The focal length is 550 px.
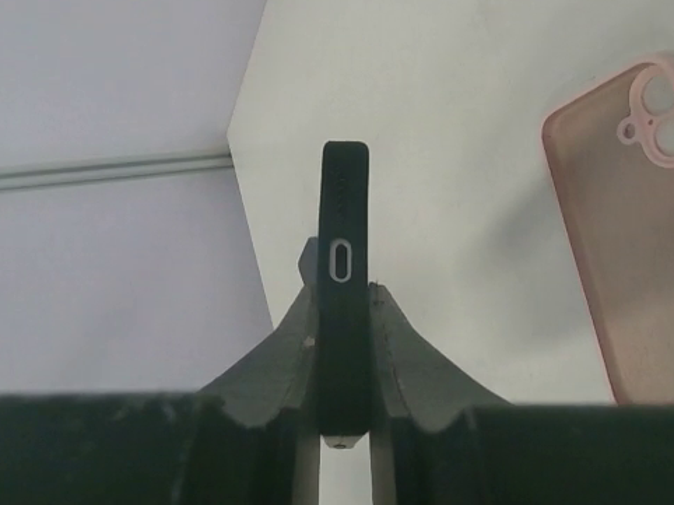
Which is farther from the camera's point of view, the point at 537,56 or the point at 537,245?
the point at 537,245

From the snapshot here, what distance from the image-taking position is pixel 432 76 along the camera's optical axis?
1.147 ft

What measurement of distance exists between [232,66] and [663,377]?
0.630 meters

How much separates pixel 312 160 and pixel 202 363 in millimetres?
415

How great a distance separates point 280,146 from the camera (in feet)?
2.121

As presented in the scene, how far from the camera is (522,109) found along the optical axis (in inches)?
11.10

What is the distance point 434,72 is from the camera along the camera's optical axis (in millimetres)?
347

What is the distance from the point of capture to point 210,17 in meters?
0.615

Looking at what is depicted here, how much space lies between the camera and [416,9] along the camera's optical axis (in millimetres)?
354

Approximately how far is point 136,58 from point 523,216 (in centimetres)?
53.5

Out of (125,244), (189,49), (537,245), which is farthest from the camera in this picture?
(125,244)

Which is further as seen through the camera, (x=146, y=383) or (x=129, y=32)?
(x=146, y=383)

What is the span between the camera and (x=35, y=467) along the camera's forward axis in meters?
0.032

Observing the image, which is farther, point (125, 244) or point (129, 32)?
point (125, 244)

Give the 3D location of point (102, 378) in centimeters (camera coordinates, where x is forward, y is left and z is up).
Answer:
(77.8, 32.8, -17.6)

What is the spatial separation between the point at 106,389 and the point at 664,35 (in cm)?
77.6

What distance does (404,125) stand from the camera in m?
0.389

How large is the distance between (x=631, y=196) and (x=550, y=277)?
68 millimetres

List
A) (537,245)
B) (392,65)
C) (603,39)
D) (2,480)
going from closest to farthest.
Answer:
(2,480)
(603,39)
(537,245)
(392,65)

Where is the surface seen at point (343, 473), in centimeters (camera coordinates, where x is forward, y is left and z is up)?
(63.3, -0.8, -25.3)

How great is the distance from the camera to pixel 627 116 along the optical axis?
226 millimetres

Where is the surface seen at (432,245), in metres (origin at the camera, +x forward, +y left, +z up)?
(0.384, -0.068, 0.005)

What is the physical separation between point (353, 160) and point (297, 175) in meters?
0.485
